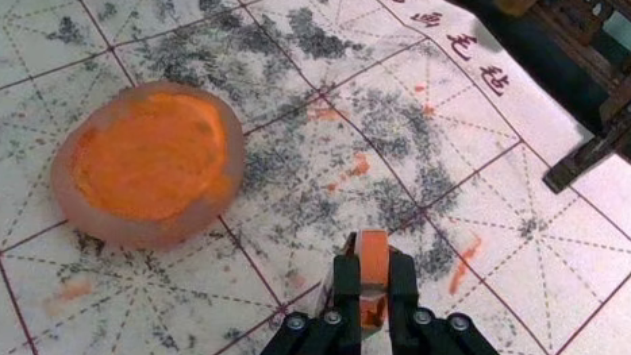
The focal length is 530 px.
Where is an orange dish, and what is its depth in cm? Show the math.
Pixel: (149, 170)
Endpoints: (73, 225), (231, 111)
Size in pixels = √((231 − 73)² + (225 − 111)²) = 195 px
Real size ≈ 10.1 cm
Distance = focal length × real size ÷ size in pixels = 530 × 10.1 ÷ 195 = 27.5 cm
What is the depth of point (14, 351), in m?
0.229
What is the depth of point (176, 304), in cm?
25.4
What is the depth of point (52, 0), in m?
0.360
